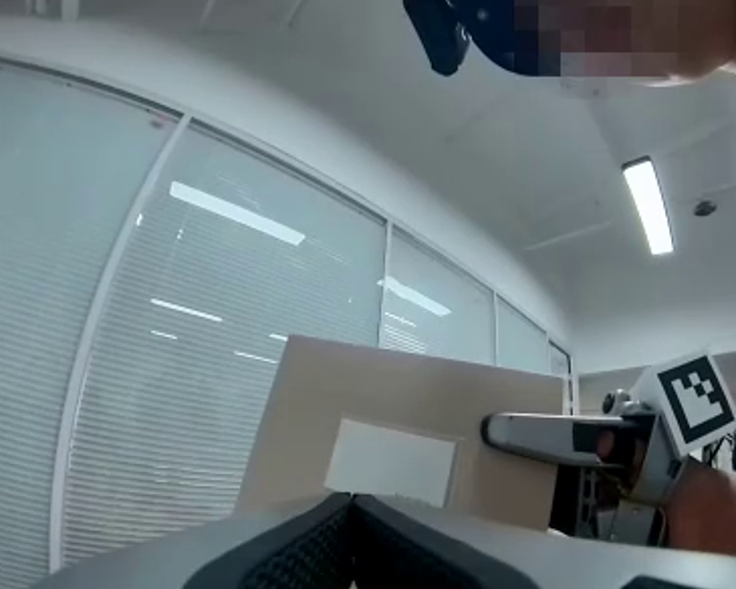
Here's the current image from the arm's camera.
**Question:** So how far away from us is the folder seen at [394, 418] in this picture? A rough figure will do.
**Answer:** 0.2 meters

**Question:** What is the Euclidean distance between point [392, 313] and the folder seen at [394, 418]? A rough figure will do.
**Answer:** 1.3 meters

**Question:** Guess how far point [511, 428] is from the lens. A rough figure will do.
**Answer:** 0.2 meters

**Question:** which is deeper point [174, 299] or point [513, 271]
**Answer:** point [513, 271]

